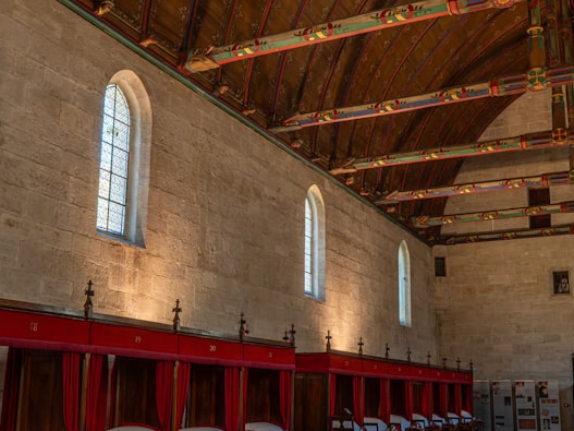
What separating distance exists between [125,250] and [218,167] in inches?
120

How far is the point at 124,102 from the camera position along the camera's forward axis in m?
11.3

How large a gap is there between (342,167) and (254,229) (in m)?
3.73

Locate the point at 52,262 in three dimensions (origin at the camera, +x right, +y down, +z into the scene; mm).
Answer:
(-3005, 609, 9146)

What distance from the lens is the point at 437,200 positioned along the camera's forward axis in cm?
2409

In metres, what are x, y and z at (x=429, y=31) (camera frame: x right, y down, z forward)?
(3.45, -4.43, 17.23)

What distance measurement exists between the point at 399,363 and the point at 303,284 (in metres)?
2.97

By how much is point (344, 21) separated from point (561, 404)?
16135 millimetres

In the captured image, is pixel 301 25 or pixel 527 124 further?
pixel 527 124

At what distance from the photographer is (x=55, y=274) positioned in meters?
9.15

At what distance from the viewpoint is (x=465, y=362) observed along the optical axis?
23.5 m

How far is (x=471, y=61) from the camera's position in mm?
19497

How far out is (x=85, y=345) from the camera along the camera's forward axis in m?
7.70

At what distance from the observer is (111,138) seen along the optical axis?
10.9 metres

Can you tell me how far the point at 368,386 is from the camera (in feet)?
54.1

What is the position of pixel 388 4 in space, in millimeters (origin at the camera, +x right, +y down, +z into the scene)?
(2125, -4380, 14969)

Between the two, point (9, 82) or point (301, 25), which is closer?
point (9, 82)

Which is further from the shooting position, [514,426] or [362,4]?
[514,426]

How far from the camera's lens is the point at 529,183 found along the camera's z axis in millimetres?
17054

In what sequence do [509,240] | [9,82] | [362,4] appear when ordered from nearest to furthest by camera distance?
[9,82]
[362,4]
[509,240]

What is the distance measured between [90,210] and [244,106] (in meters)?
4.71

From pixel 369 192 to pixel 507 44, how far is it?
5.77 meters

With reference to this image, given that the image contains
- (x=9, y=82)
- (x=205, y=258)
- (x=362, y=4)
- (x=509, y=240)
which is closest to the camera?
(x=9, y=82)
